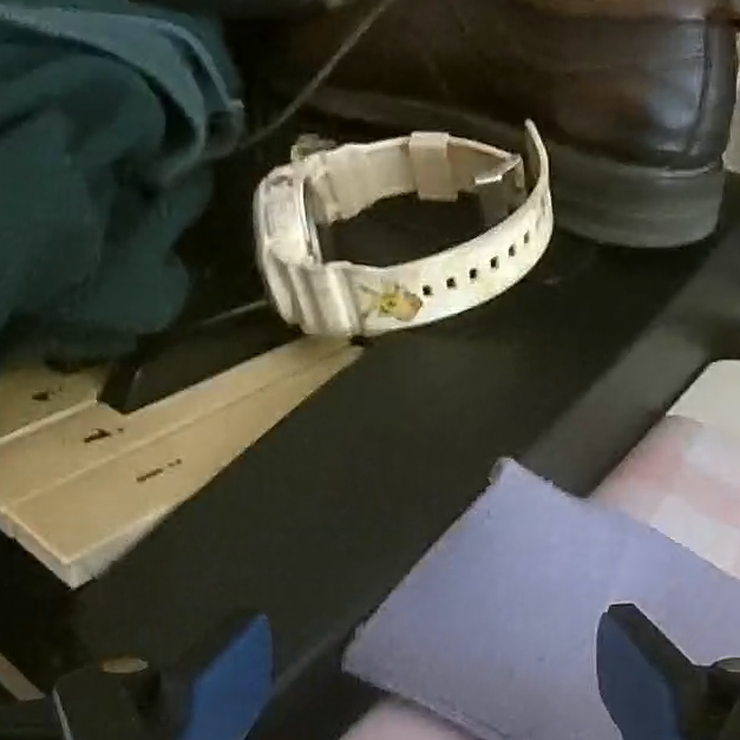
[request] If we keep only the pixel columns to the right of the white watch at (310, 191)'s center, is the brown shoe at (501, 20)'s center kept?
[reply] yes
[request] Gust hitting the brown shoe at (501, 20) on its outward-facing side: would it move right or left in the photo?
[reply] left
